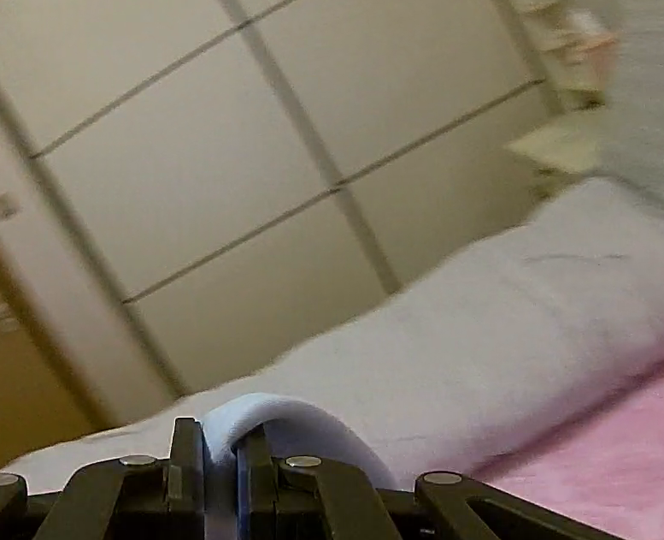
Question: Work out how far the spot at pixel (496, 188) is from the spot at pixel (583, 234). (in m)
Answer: 1.2 m

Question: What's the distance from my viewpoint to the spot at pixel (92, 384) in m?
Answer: 2.3 m

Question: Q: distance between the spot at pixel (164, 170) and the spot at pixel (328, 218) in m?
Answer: 0.6 m

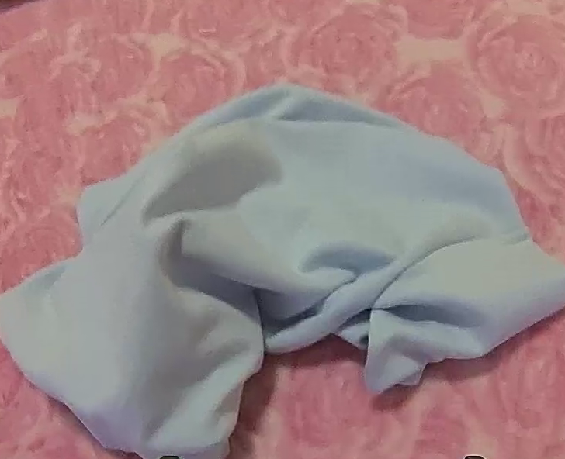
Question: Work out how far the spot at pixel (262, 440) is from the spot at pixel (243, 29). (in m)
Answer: 0.5 m

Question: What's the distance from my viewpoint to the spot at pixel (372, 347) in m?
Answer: 0.4 m

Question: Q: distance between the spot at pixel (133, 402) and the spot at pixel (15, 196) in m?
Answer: 0.4 m

